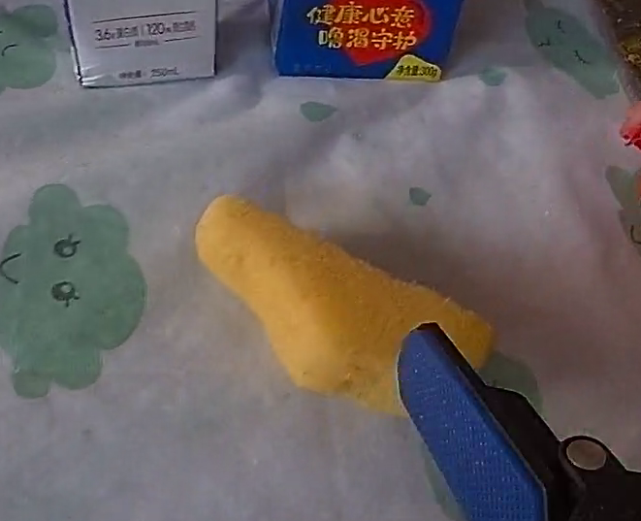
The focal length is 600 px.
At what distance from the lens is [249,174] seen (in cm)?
19.9

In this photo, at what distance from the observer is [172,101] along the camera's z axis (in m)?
0.212

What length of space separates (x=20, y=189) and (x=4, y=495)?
0.100 m

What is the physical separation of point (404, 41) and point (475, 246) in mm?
89

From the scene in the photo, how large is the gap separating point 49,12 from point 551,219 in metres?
0.226

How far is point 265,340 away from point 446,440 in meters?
0.078

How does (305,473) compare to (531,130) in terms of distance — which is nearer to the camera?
(305,473)

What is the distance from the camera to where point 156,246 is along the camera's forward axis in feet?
0.578

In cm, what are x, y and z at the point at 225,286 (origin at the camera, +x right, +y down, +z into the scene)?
(-2.8, 0.8, 17.4)

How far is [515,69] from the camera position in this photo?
25.3 centimetres

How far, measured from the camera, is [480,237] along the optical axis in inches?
7.87

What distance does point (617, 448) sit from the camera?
0.164 meters

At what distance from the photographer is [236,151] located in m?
0.203

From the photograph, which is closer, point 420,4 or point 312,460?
point 312,460

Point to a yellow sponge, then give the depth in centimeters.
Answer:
[342,312], 14.3 centimeters

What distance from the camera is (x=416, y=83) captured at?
0.780 feet

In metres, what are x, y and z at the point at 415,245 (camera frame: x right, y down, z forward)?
(0.031, -0.004, 0.194)

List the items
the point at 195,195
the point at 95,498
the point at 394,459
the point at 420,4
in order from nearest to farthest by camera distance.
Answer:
the point at 95,498 < the point at 394,459 < the point at 195,195 < the point at 420,4
